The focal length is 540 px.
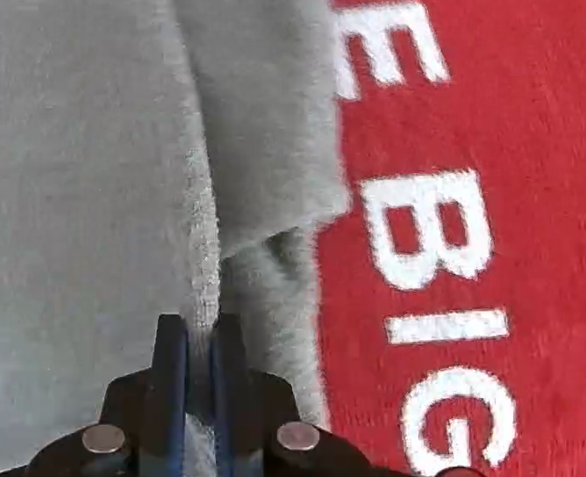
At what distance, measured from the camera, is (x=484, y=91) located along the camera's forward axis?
138 millimetres

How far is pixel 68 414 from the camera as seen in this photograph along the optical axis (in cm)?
14.7

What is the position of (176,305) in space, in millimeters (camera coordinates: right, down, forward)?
(-30, 17, 137)

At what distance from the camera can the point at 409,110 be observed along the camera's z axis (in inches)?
5.59

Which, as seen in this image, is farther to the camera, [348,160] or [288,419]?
[348,160]

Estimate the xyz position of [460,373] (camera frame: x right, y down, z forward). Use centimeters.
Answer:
(4.5, 3.6, 13.7)

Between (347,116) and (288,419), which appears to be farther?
(347,116)

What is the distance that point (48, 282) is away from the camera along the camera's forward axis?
0.492 ft

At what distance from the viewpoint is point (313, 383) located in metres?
0.14

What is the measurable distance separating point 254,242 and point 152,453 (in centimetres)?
7.3

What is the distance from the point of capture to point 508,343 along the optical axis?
13.4 centimetres

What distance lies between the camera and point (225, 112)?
0.14 metres

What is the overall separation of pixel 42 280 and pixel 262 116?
3.22 inches

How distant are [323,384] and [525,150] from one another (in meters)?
0.08

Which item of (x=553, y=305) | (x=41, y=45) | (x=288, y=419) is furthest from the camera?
(x=41, y=45)

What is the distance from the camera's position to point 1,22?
0.529 feet

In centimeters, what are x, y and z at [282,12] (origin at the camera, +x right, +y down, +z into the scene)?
(-0.1, -6.3, 14.3)

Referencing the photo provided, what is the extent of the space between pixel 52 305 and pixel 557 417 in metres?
0.15

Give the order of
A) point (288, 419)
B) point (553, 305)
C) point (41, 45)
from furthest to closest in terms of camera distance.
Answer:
point (41, 45) > point (553, 305) > point (288, 419)

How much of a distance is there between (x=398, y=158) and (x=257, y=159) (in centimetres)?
3.8

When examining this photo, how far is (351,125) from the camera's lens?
14.5cm

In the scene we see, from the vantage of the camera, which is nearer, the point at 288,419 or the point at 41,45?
the point at 288,419

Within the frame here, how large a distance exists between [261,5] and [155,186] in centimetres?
6.0
